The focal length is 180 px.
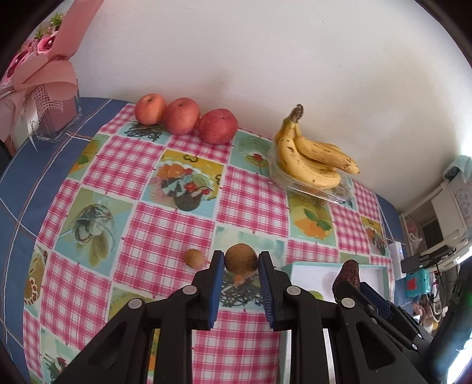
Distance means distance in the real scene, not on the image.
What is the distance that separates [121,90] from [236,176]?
0.381 m

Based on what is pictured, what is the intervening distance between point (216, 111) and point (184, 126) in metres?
0.066

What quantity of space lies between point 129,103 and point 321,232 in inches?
21.10

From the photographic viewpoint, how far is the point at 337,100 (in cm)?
30.4

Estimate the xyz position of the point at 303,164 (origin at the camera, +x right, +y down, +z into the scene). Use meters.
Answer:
(0.110, -0.074, 0.291)

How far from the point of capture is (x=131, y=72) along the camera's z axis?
0.281 metres

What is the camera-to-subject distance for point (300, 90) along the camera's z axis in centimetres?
30.7

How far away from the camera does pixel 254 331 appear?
0.685 feet

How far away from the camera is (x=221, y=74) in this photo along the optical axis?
0.301 m

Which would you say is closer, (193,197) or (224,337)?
(224,337)

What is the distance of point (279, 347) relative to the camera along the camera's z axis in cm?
20.1

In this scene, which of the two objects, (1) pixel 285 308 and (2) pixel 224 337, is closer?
(1) pixel 285 308

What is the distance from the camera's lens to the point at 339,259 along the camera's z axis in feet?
0.998

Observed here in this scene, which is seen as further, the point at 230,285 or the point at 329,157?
the point at 329,157

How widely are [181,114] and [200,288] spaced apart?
0.313m

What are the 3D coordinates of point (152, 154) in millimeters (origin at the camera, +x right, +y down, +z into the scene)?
(-154, -94, 285)

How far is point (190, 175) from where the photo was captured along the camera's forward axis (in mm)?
290
